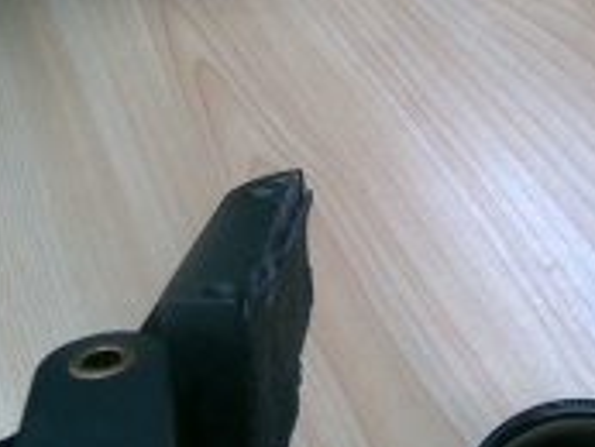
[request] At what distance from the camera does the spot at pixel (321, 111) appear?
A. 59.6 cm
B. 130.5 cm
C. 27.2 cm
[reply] C
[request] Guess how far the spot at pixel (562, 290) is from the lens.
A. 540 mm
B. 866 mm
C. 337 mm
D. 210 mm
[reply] D
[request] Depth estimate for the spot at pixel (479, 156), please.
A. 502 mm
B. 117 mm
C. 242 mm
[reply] C
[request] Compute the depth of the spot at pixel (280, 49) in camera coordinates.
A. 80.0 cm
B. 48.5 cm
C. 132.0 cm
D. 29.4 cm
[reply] D
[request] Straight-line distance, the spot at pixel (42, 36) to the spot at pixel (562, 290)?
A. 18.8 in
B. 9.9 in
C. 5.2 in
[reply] B
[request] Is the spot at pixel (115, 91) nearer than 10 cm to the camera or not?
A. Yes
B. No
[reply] B
